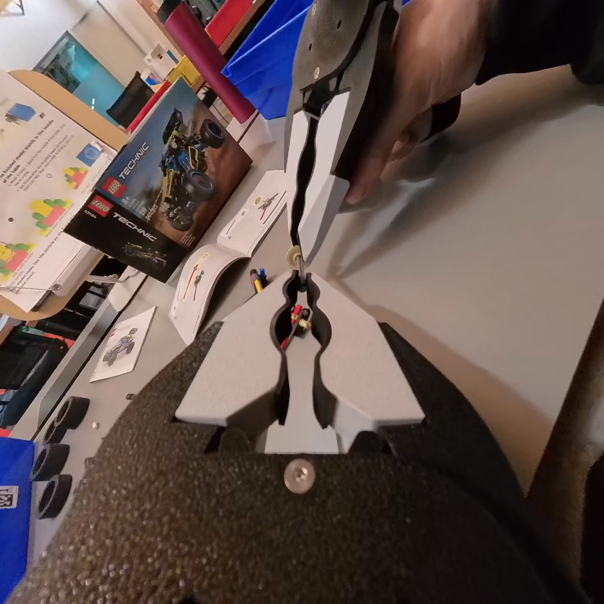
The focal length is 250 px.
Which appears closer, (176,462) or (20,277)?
(176,462)

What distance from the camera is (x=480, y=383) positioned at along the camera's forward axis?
123 mm

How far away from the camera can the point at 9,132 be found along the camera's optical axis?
0.377 m

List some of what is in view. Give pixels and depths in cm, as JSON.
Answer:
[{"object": "gear", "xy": [293, 253], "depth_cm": 19.2}]

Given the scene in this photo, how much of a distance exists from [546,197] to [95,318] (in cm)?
76.6

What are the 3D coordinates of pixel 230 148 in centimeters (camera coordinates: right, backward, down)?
(-11.5, -40.7, -24.6)

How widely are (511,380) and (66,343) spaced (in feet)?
9.635

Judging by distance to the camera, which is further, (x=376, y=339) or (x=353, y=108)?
(x=353, y=108)

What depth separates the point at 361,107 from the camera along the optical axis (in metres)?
0.128

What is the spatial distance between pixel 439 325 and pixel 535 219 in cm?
7.9

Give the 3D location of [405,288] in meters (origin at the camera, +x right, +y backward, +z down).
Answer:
(0.069, -0.169, -0.009)

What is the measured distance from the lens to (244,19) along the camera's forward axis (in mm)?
1597

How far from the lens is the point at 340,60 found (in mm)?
134

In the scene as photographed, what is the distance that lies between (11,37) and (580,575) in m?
8.051

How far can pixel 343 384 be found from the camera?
0.239 feet

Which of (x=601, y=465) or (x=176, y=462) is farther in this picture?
(x=601, y=465)

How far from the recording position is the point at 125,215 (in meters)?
0.352

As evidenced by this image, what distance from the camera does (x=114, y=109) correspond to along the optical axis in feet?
7.192
